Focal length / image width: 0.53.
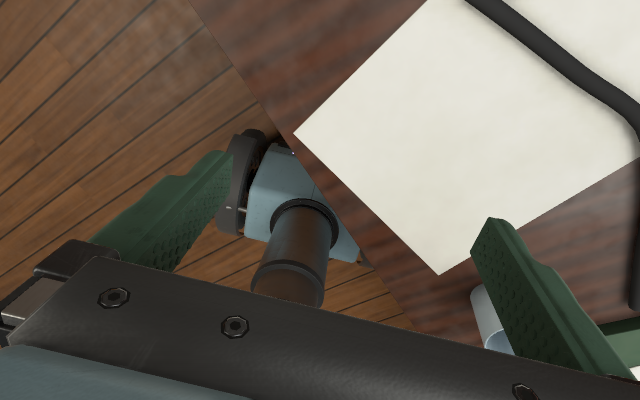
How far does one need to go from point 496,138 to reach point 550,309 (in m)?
0.36

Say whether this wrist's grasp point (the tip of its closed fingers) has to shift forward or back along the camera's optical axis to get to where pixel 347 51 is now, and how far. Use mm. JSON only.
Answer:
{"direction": "forward", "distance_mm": 233}

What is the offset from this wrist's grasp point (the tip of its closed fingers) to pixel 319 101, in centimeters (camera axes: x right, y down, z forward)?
(-1.6, -12.0, 26.2)

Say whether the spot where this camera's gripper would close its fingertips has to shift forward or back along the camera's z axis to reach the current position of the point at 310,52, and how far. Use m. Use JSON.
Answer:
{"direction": "forward", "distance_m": 0.237}

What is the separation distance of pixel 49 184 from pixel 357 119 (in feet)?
5.19

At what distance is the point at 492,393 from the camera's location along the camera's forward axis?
0.06 meters

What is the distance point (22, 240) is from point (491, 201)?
2.02m

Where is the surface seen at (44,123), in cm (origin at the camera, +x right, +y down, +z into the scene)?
(-105.6, -29.3, 132.6)

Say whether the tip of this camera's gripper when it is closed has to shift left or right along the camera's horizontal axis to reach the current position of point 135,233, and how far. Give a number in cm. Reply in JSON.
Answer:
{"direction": "left", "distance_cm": 6.4}

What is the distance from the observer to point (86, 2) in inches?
43.45

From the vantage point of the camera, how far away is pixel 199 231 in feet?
0.41

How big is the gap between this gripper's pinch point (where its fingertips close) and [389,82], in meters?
0.28

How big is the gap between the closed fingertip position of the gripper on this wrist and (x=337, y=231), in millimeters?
818

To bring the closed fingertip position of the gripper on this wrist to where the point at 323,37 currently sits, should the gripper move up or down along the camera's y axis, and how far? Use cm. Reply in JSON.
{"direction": "up", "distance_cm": 18.1}

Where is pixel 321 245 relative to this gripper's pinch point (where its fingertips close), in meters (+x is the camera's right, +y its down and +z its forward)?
(-0.012, 0.108, 0.680)

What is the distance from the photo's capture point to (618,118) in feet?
1.26

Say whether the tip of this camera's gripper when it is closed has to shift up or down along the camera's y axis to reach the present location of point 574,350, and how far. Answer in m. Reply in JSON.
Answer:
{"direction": "down", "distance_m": 0.037}

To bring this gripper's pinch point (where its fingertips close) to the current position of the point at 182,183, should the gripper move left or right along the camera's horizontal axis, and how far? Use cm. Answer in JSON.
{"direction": "left", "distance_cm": 6.2}

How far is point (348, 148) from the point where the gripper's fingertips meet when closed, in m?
0.29

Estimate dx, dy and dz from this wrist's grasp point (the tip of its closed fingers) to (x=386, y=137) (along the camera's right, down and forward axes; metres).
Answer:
(0.066, -0.079, 0.272)
